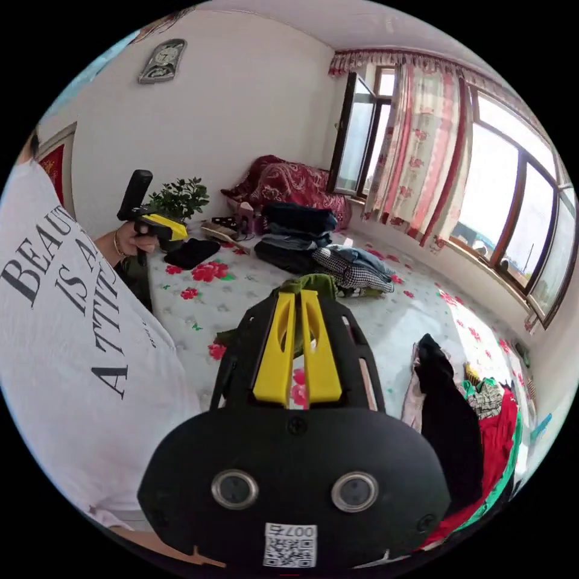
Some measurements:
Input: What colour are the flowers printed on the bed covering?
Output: Red
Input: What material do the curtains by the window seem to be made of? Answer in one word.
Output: Fabric
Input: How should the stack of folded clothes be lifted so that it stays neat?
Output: From underneath, keeping it level
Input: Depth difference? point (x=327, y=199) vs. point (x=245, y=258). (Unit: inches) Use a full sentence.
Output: The depth offset of point (x=327, y=199) relative to point (x=245, y=258) is 21 in.
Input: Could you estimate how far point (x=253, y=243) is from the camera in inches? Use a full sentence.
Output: Measured from the camera, point (x=253, y=243) is 44 in away.
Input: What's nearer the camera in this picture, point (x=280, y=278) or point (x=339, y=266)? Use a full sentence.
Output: Out of point (x=280, y=278) and point (x=339, y=266), closest to the camera is point (x=339, y=266).
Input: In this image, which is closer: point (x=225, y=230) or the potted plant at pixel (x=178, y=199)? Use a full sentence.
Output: Comparing point (x=225, y=230) and the potted plant at pixel (x=178, y=199), the smaller distance from the camera belongs to the potted plant at pixel (x=178, y=199).
